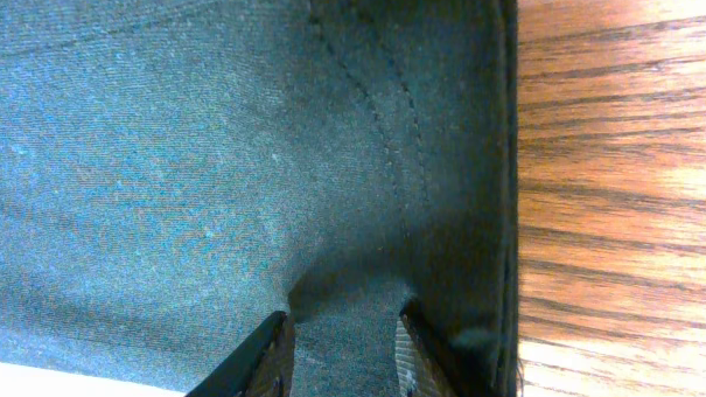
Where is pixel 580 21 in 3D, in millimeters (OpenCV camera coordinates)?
(38, -30, 63)

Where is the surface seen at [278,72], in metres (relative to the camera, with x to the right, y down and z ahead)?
(-0.015, -0.026, 0.077)

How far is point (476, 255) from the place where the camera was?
0.082 m

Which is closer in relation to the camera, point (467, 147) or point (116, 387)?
point (467, 147)

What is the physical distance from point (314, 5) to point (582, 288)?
7.9cm

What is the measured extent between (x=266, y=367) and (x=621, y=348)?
77 mm

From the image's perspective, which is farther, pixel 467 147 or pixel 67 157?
pixel 67 157

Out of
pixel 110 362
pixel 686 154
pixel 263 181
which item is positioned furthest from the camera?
pixel 110 362

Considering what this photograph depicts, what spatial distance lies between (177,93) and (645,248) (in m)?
0.103

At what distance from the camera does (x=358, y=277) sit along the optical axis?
0.304 feet

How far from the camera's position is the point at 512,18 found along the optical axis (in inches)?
2.50

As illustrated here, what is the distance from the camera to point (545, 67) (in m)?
0.067

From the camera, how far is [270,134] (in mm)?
84

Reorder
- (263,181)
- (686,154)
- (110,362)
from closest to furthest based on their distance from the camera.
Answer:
(686,154) < (263,181) < (110,362)

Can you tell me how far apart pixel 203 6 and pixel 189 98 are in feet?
0.067

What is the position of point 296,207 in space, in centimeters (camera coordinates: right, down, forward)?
(-1.3, 0.2, 9.0)

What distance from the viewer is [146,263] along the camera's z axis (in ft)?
0.364

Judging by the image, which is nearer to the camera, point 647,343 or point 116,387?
point 647,343

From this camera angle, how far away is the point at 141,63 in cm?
8.4

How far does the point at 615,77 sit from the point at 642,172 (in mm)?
18

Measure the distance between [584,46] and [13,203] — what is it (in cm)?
15.6

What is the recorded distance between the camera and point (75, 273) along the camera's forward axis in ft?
0.398

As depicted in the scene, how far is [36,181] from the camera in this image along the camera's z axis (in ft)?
0.355
